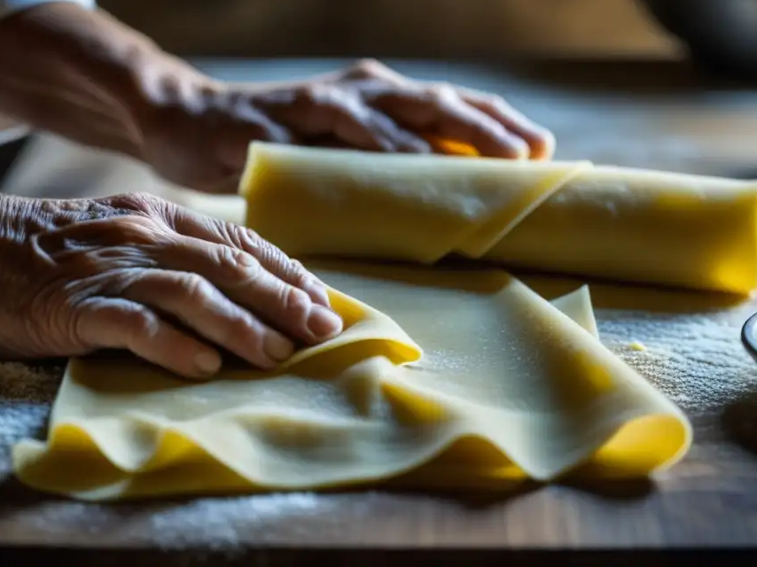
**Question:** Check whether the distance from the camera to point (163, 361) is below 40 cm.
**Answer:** No.

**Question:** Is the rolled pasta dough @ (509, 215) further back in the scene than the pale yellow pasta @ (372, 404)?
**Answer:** Yes.

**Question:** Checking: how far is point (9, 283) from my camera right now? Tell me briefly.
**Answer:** I'd estimate 71.3 cm.

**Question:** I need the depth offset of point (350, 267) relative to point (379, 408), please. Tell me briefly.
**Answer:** By about 14.4 cm.

